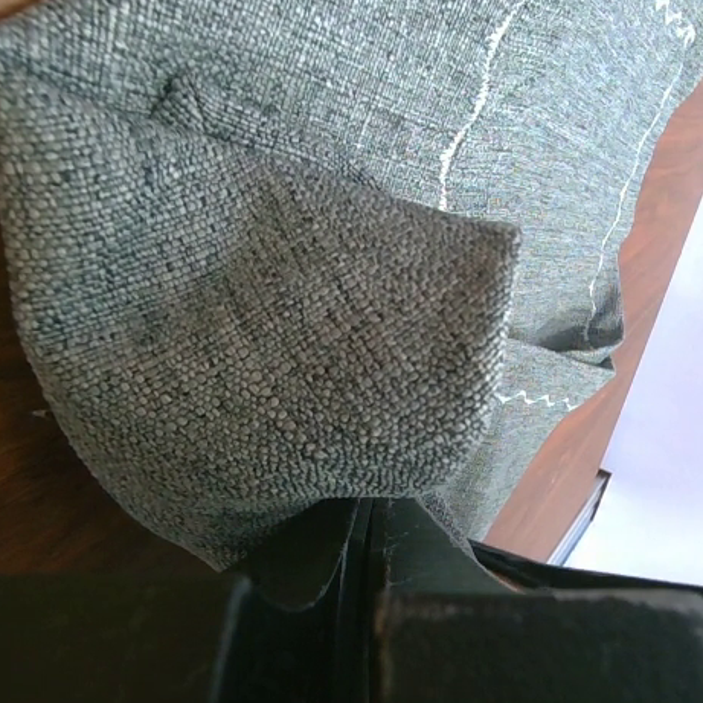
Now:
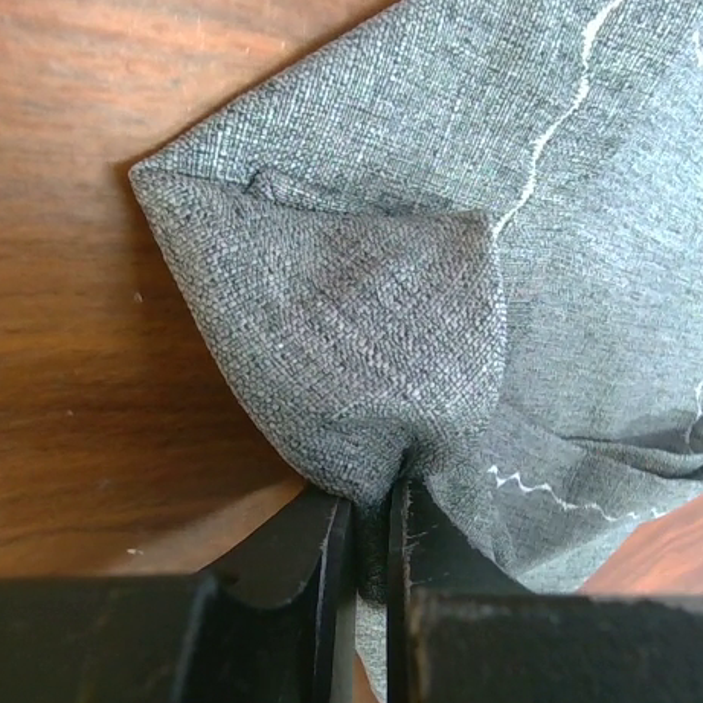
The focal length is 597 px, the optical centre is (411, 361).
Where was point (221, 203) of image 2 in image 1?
moved
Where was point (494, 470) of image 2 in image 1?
hidden
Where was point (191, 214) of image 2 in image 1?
moved
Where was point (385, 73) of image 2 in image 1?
out of view
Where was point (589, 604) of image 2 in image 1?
on the gripper
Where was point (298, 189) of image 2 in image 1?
moved
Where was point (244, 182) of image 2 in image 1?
moved
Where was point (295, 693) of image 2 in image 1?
on the gripper
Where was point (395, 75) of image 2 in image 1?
out of view
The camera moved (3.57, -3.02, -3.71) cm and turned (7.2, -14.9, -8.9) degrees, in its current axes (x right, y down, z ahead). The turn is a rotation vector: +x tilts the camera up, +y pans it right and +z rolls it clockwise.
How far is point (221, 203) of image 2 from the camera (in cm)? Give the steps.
In image 1: it moved, so can't triangulate
Depth by eye ≈ 10.2 cm
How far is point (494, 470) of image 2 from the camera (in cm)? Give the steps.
In image 1: hidden, so can't triangulate
Depth by eye ≈ 19.4 cm
